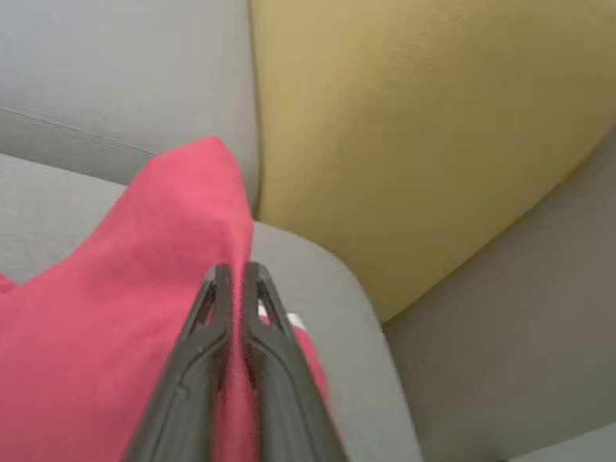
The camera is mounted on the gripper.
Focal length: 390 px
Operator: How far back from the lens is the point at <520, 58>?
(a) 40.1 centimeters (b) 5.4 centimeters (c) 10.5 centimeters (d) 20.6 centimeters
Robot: (a) 40.1 centimeters
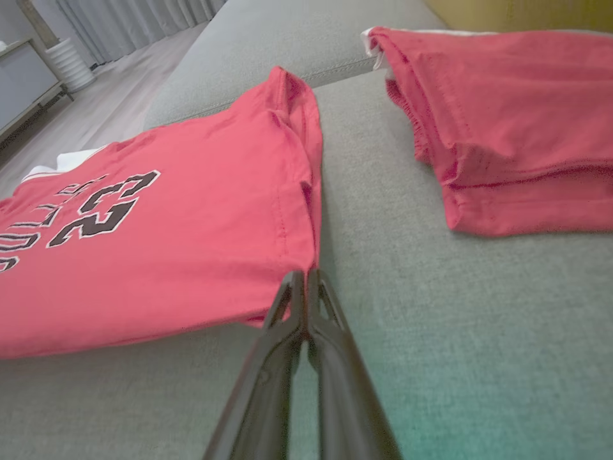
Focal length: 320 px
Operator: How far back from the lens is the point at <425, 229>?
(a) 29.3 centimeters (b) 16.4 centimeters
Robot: (b) 16.4 centimeters
